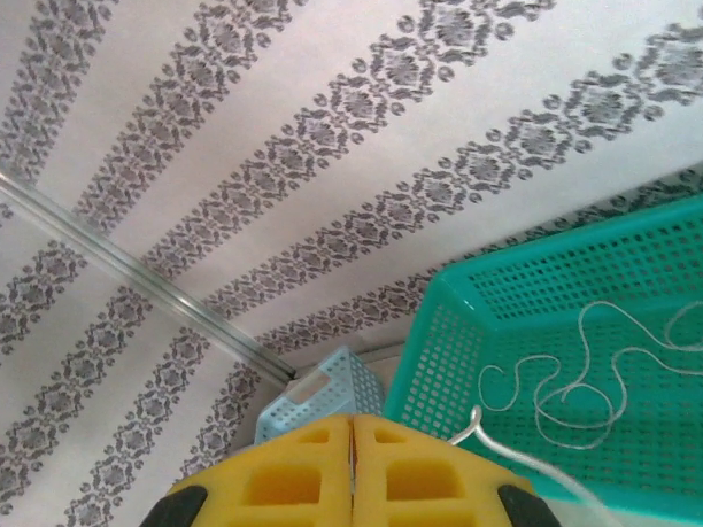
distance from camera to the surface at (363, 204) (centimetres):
56.5
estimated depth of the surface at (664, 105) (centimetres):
37.8
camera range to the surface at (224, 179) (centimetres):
60.4
